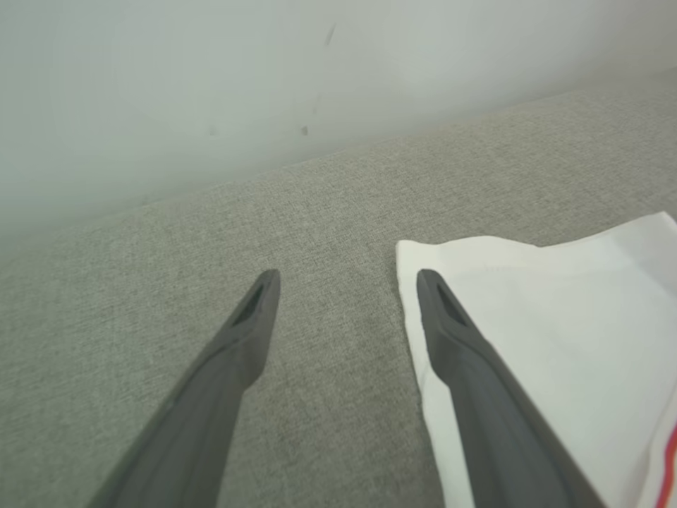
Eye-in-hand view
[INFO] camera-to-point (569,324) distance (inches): 5.2
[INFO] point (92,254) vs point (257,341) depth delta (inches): 3.1
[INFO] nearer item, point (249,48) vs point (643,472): point (643,472)
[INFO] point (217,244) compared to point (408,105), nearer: point (217,244)
